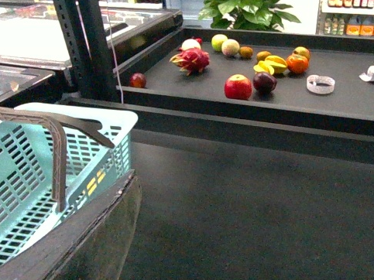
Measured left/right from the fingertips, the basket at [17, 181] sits 0.052 m to the left.
